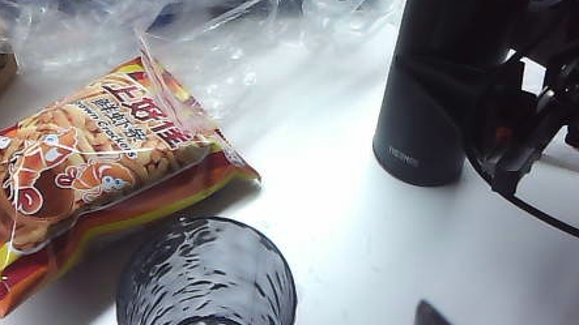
Is the cup seen at (207, 307) within a radius of 50 centimetres around the gripper fingertips?
yep
Find: distance between gripper tips and the thermos seen at (454, 20). A rough figure will do. Don't use digits.
twenty-seven centimetres
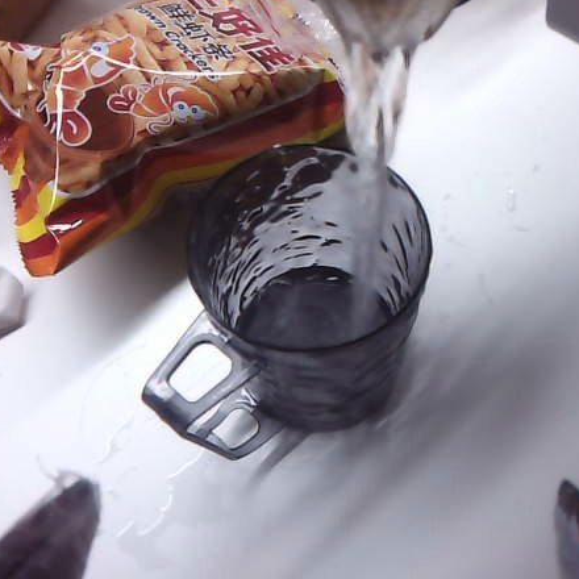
Is the snack bag seen at (144, 94) within a radius of 10 centimetres around the gripper fingertips?
nope
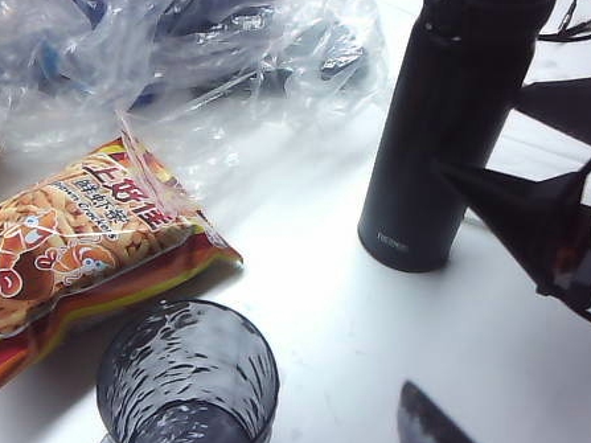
Is the dimpled grey cup seen at (188, 388) within a radius of 60 centimetres around the gripper fingertips?
yep
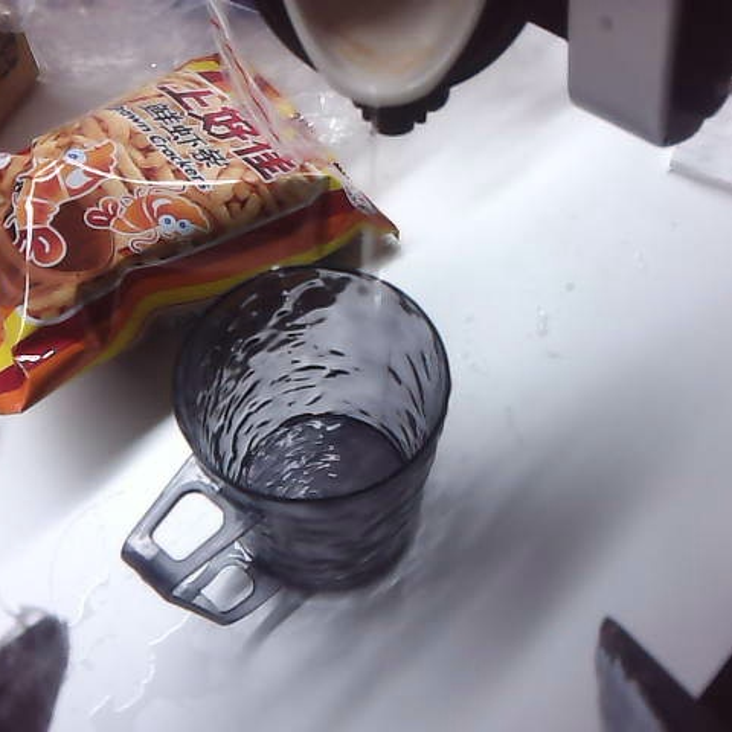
Is the cup seen at (311, 429) within a radius of 41 centimetres around the gripper fingertips?
yep
